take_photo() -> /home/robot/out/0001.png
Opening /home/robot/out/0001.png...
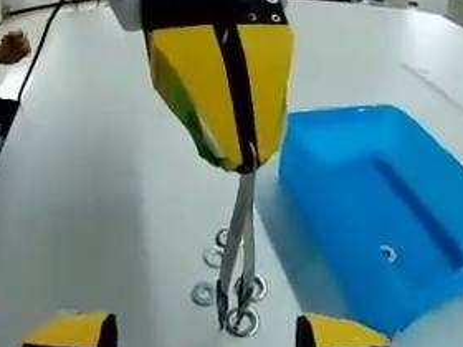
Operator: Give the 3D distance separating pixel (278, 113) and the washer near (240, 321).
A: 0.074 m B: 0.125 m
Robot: B
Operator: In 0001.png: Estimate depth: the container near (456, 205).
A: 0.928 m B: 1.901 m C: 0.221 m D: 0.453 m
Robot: C
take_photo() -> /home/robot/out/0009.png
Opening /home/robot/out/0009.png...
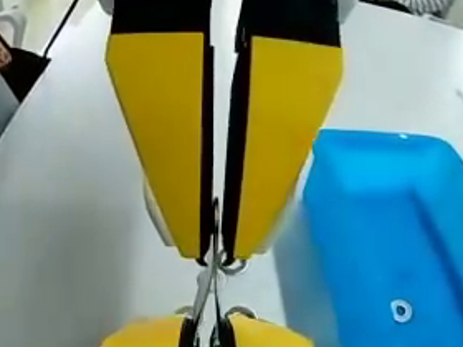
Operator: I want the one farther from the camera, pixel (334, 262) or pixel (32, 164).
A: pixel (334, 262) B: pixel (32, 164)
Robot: B
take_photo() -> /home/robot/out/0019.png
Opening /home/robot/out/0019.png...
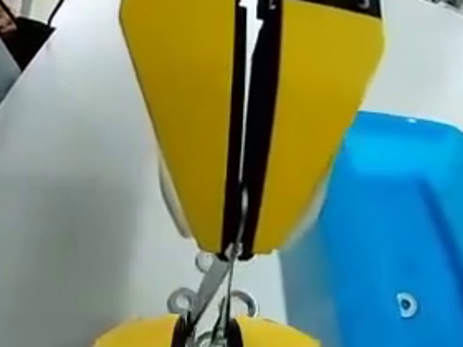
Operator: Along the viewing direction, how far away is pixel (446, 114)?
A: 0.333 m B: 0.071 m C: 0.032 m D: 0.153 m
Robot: A
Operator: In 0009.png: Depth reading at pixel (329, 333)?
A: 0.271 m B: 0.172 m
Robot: B
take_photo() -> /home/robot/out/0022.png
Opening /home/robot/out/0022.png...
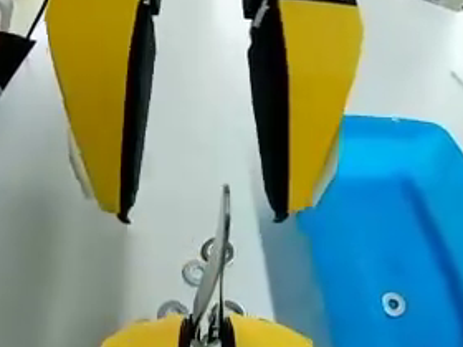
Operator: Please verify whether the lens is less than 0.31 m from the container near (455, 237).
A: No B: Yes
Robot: B
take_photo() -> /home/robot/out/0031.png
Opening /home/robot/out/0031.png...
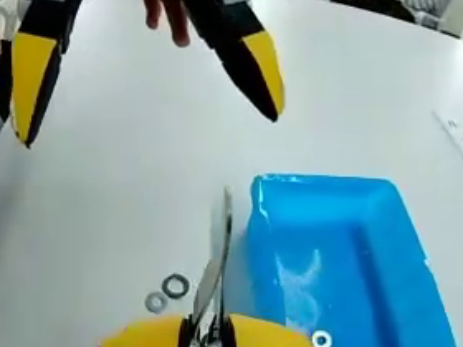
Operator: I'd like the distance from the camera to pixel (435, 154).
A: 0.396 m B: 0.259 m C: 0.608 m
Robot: A
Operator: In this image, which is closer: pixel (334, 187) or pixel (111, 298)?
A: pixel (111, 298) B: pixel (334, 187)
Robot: A
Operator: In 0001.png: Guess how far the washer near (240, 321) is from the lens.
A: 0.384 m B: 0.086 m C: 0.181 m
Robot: C
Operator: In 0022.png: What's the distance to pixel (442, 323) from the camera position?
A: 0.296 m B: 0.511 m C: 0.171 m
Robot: C
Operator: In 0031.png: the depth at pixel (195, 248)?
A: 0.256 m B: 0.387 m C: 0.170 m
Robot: A
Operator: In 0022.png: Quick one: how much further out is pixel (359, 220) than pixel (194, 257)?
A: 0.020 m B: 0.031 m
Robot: B
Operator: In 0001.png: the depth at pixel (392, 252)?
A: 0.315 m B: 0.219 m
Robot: B
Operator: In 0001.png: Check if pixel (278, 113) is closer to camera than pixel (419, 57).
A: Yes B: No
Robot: A
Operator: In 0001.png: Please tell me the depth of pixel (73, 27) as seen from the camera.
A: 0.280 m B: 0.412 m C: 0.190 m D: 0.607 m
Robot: D
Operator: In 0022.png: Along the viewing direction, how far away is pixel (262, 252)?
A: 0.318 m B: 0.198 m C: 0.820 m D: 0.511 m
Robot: B
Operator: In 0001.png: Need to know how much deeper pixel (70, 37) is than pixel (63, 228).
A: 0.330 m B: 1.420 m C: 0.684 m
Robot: A
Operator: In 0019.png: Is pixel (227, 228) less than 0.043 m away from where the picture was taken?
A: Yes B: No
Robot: B
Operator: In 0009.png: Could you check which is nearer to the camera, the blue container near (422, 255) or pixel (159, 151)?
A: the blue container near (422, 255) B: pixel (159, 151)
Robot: B
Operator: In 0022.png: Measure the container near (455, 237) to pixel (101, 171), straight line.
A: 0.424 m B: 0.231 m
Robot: B
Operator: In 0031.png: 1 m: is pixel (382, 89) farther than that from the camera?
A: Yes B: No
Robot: B
